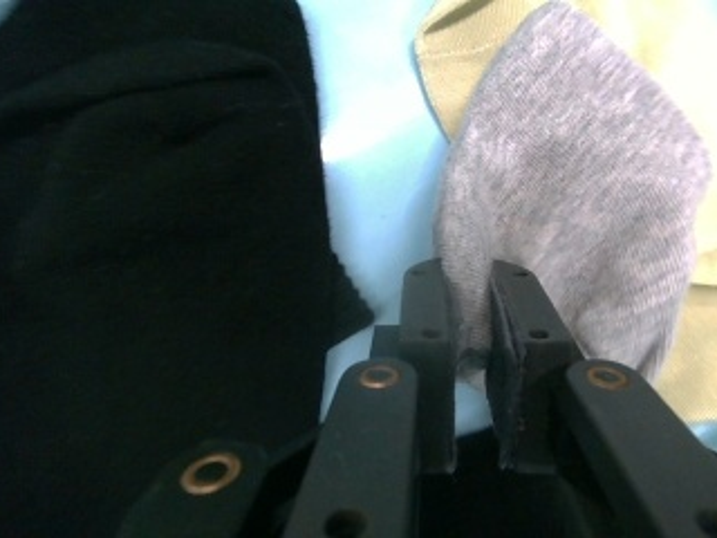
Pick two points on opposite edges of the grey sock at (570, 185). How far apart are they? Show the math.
Actual span ≈ 5.2 cm
Edge pixels: (446, 163), (695, 208)
Span in pixels = sqrt((695 - 446)^2 + (208 - 163)^2) = 253 px
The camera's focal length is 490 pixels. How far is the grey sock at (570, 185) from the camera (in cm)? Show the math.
Distance from the camera = focal length * actual span / span in pixels = 490 * 5.2 / 253 = 10.1 cm
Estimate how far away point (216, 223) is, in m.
0.11
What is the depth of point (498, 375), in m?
0.09
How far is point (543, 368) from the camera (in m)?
0.08
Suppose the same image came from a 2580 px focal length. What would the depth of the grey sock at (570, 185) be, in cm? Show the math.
Distance from the camera = focal length * actual span / span in pixels = 2580 * 5.2 / 253 = 53.0 cm
